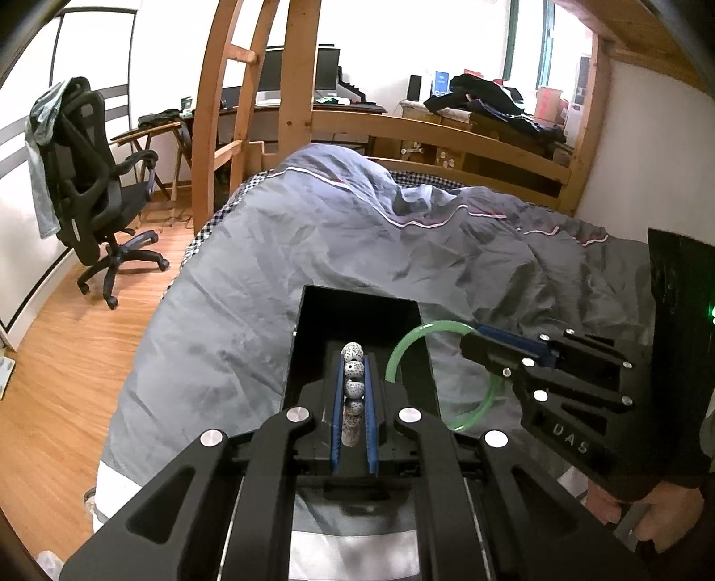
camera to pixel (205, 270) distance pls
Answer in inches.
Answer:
Approximately 11.2 in.
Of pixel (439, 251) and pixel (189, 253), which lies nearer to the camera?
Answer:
Pixel (439, 251) is closest.
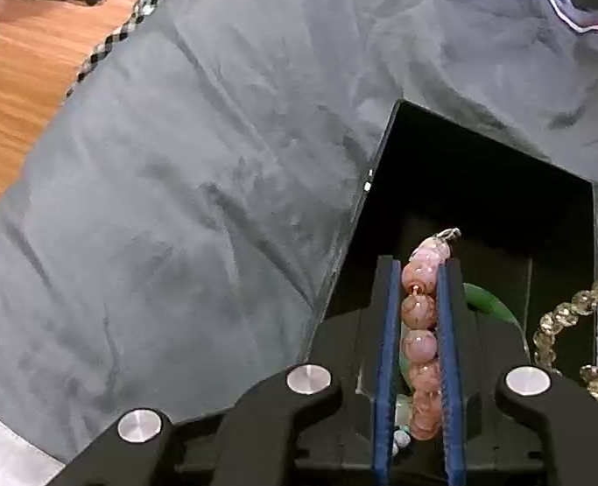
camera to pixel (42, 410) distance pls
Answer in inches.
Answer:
Approximately 7.3 in.
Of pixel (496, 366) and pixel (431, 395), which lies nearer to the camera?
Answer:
Pixel (496, 366) is closest.
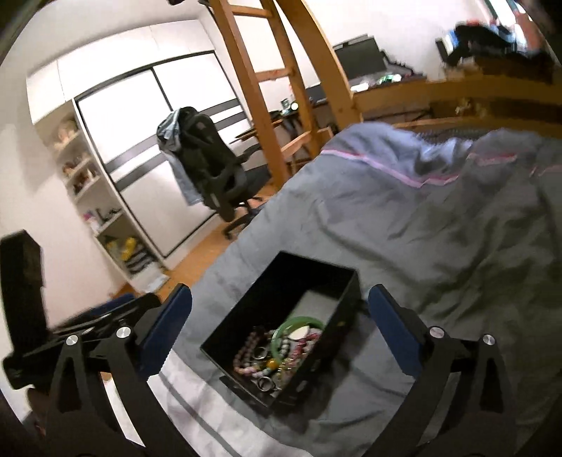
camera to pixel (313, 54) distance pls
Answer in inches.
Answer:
Approximately 23.9 in.
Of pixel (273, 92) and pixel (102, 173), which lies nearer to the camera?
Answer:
Pixel (102, 173) is closest.
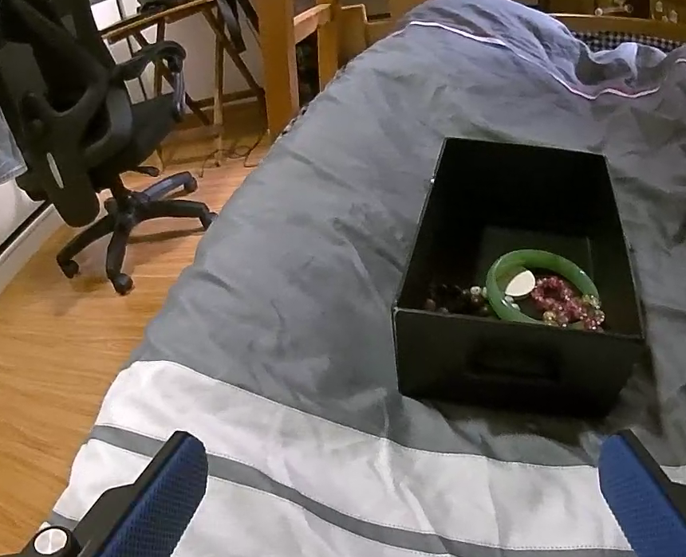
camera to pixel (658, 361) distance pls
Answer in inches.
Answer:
Approximately 9.4 in.
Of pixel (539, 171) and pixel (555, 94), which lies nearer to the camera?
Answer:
Pixel (539, 171) is closest.
